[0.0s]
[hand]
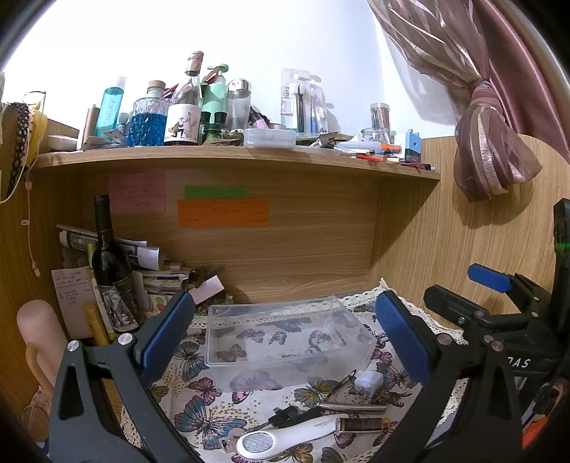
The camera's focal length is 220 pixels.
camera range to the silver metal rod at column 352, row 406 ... 22.9 cm.
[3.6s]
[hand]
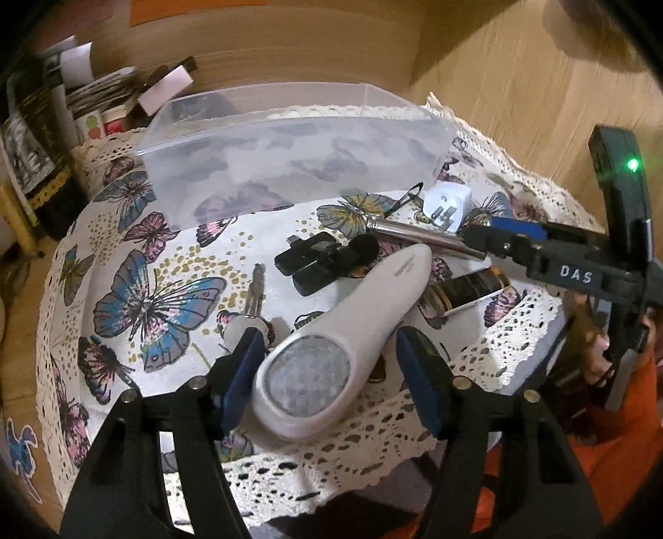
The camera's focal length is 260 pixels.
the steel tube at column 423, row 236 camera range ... 17.9 cm.
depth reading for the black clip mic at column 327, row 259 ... 15.7 cm.
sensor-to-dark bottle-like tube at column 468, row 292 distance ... 15.2 cm.
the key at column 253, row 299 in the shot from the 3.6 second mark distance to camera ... 14.4 cm.
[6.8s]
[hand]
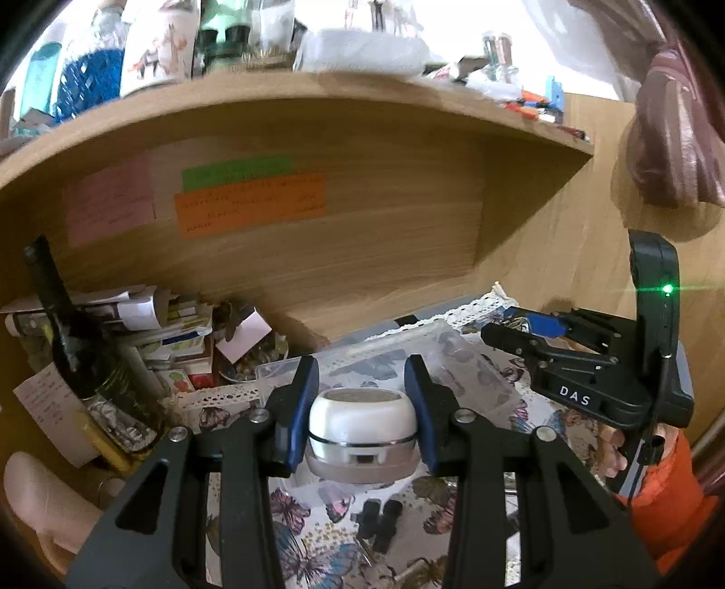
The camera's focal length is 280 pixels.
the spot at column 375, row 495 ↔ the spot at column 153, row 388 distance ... 26.6 cm.
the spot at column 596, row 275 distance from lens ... 31.2 cm.
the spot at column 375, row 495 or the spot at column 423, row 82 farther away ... The spot at column 375, row 495.
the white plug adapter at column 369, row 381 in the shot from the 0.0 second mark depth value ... 24.8 cm.
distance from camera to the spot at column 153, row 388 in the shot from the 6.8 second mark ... 23.1 cm.
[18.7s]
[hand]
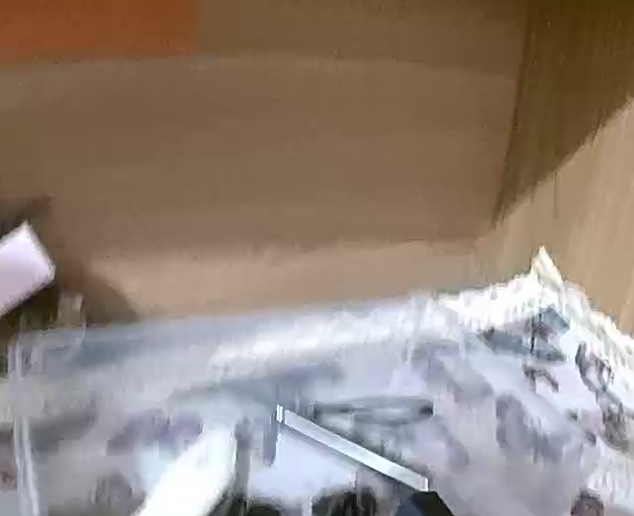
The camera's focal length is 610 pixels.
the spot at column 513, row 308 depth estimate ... 52.6 cm.
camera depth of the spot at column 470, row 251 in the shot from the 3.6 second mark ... 18.1 cm.
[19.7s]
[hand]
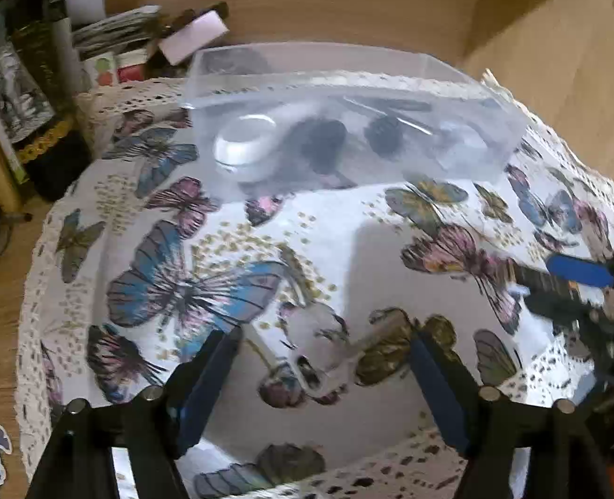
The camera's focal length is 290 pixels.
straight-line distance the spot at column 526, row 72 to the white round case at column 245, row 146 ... 45.8 cm.
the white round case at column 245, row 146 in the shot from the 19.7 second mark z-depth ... 15.0 cm.
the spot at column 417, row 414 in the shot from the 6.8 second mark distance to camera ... 8.9 cm.
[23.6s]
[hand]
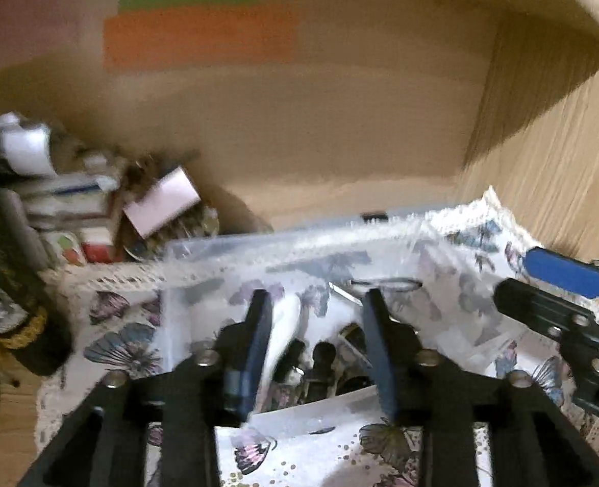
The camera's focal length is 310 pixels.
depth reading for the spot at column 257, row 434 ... 19.7 cm.
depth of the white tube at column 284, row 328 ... 25.3 cm.
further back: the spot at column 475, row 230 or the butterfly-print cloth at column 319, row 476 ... The spot at column 475, row 230.
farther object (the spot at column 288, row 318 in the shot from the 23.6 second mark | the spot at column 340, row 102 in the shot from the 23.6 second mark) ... The spot at column 340, row 102 in the shot from the 23.6 second mark.
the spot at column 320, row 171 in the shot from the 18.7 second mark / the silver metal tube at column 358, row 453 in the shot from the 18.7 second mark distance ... 22.8 cm.
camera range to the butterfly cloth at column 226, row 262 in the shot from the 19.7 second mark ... 15.1 cm.
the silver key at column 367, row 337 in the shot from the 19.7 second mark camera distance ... 12.9 cm.
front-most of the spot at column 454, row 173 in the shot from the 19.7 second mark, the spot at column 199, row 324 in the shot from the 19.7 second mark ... The spot at column 199, row 324 in the shot from the 19.7 second mark.
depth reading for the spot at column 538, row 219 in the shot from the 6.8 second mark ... 39.0 cm.
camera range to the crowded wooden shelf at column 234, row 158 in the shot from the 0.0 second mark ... 25.4 cm.
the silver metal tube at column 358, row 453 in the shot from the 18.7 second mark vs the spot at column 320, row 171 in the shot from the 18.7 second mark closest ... The silver metal tube at column 358, row 453 in the shot from the 18.7 second mark.
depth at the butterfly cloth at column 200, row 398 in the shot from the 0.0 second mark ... 23.0 cm.
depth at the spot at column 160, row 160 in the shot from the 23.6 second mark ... 28.5 cm.
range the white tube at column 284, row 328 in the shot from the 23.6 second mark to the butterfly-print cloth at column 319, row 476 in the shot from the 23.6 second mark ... 12.5 cm.
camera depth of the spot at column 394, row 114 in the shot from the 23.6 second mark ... 38.1 cm.
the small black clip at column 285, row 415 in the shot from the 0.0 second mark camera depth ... 22.1 cm.
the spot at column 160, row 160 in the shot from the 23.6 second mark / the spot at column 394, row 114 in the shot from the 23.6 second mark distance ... 29.7 cm.
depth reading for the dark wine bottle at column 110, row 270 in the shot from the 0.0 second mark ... 24.9 cm.
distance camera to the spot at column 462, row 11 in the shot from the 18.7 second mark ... 48.3 cm.
